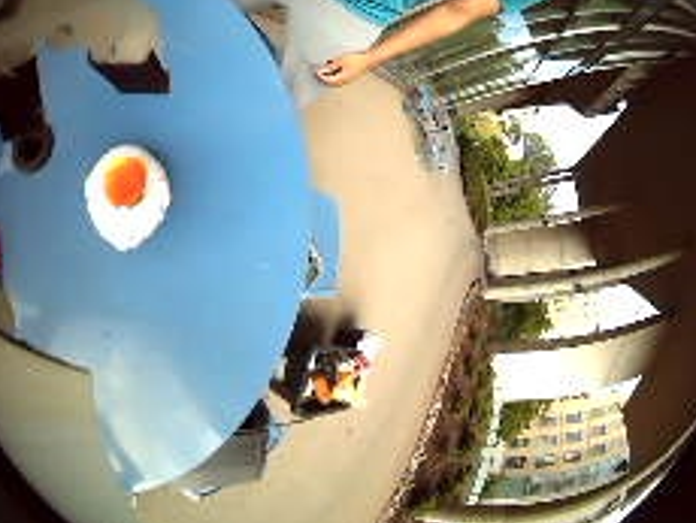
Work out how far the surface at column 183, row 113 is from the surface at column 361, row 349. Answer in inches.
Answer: I'd say 62.1 inches.
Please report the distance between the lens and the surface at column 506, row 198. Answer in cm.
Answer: Somewhere near 542.9 centimeters.
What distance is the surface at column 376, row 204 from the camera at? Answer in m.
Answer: Its depth is about 2.299 meters.
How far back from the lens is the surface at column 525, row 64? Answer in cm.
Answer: That's 237.6 centimeters.
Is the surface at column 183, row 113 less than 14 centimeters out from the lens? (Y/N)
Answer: N.
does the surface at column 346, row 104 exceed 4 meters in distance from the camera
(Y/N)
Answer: N.
